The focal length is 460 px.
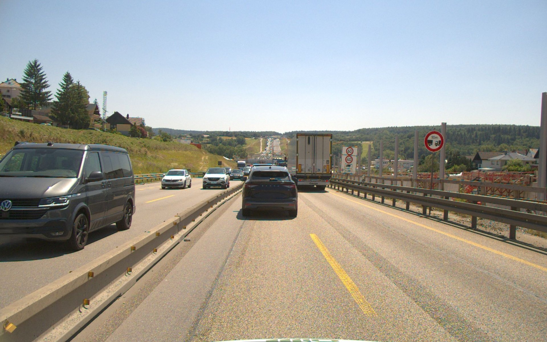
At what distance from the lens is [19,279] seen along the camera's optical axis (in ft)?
20.7

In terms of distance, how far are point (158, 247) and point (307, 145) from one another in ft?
84.1

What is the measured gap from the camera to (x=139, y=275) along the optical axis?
6129 mm

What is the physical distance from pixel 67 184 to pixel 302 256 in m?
4.70

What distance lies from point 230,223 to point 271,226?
1.41 m

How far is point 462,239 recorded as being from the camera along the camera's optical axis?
1054 centimetres

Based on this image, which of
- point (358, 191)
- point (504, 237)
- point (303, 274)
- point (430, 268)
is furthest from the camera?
point (358, 191)

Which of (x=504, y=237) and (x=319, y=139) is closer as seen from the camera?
(x=504, y=237)

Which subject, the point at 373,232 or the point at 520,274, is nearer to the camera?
the point at 520,274

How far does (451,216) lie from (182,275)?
37.4ft

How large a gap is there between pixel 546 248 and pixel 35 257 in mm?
9704

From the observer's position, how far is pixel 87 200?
8944mm

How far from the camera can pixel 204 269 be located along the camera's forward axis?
7.05 metres

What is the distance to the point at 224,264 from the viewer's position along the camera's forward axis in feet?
24.2

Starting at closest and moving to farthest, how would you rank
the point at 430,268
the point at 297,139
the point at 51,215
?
the point at 430,268
the point at 51,215
the point at 297,139

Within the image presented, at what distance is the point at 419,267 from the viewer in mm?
7466

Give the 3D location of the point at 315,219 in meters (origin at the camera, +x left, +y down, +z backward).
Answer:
(-1.16, 1.52, -14.26)

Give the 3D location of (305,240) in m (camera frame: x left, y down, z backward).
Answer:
(-0.61, 1.51, -10.08)

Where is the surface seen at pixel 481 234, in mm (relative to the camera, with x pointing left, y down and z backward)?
(-4950, 1547, -11202)

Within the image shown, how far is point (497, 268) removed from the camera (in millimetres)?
7345

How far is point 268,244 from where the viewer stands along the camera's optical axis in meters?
9.44

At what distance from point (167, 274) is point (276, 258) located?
2.10 m

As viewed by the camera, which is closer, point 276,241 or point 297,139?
point 276,241
